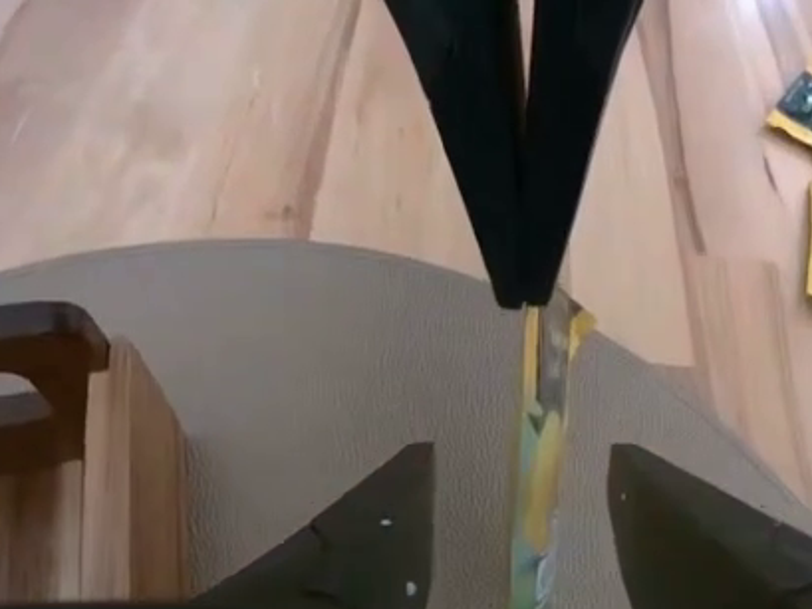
* **the yellow-and-green tea sachet near (539, 457) axial distance ahead of gripper (centimeters):** 1
